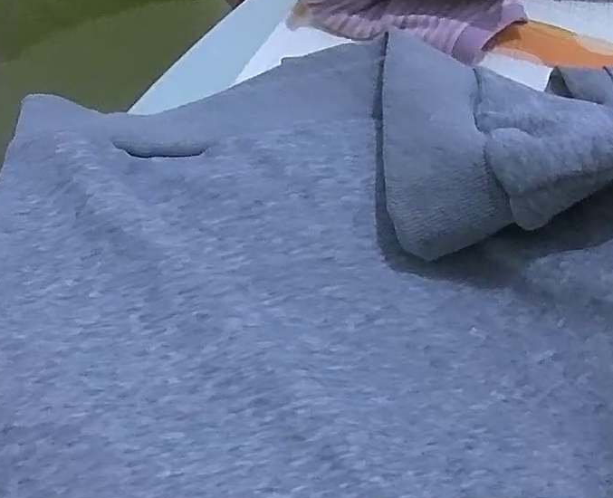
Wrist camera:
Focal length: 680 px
Q1. Give me the depth of the point at [531, 42].
(A) 0.46 meters
(B) 0.24 meters
A1. (A)

Q2. Give the depth of the point at [56, 336] relative to the camera.
(A) 0.14 meters
(B) 0.08 meters
(C) 0.04 meters
(D) 0.26 meters
A2. (D)

Q3. How far is the grey sweatshirt at [293, 350] from me, looking through this camera?
(A) 0.16 meters
(B) 0.28 meters
(C) 0.10 meters
(D) 0.06 meters
A3. (B)

